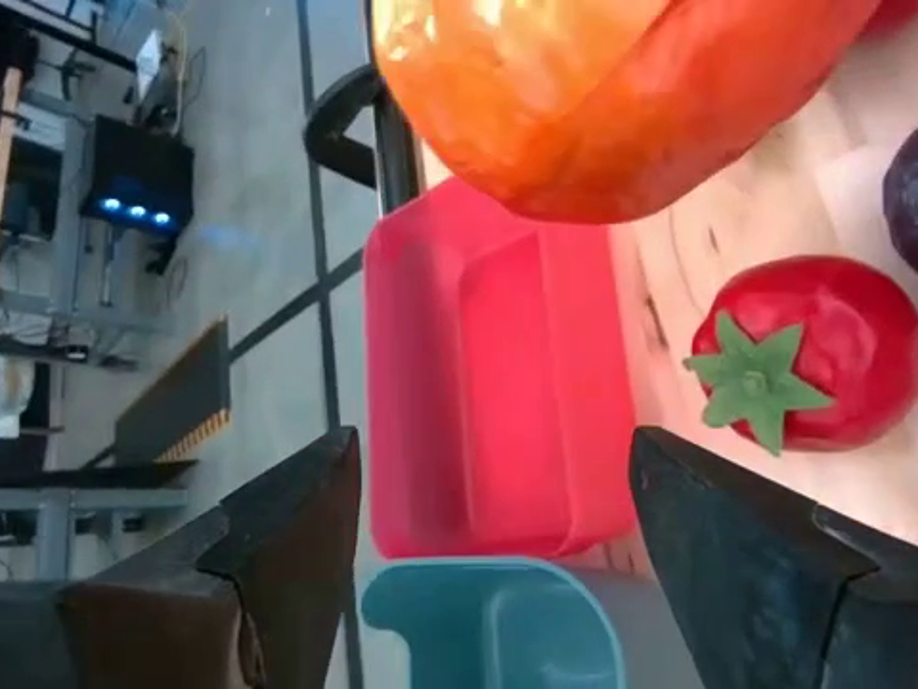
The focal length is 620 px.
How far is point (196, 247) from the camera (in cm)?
303.5
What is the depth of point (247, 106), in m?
2.836
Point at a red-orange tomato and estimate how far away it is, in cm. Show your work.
Location: (863, 355)
Edges: (747, 270), (895, 421)
Apparent span = sqrt((895 - 747)**2 + (421 - 270)**2) = 211 px
Real span ~ 6.2 cm
Distance = focal length * real span / apparent span = 620 * 6.2 / 211 = 18.2 cm
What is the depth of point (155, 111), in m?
3.549
